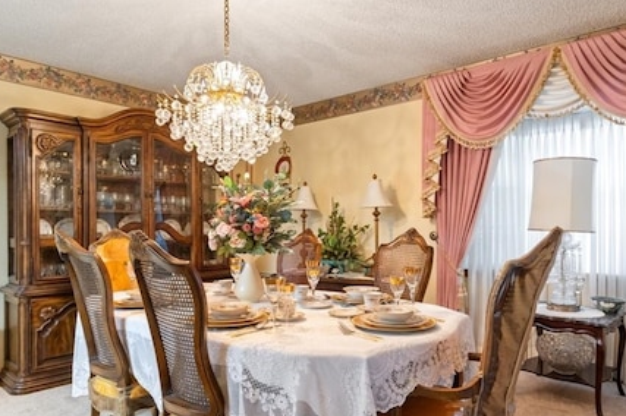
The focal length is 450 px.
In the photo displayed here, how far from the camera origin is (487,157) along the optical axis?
3.45 meters

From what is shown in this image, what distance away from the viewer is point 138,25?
3.05 meters

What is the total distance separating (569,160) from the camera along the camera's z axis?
2727 mm

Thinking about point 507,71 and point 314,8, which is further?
point 507,71

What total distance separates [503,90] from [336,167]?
6.02ft

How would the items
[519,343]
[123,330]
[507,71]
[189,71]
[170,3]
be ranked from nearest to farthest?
[519,343] < [123,330] < [170,3] < [507,71] < [189,71]

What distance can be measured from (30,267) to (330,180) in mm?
2726

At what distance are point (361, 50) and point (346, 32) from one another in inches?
12.7

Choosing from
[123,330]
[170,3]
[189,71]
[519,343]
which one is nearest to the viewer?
[519,343]

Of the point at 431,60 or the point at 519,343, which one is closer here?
the point at 519,343

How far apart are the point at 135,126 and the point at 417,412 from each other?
328cm

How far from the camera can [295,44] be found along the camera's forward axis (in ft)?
10.9

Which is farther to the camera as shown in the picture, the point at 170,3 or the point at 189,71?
the point at 189,71

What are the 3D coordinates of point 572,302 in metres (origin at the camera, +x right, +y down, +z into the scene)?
(1.72, 0.63, 2.88)

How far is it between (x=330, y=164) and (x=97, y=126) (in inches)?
84.8

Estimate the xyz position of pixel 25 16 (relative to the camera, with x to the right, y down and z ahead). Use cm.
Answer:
(-177, -117, 295)

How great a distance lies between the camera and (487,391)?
1351mm

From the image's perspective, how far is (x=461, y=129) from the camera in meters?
3.53

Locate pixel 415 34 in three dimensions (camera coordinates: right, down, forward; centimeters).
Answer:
(70, -116, 310)

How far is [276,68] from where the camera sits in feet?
12.5

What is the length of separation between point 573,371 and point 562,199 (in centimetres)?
110

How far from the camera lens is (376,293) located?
84.9 inches

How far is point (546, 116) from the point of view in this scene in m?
3.16
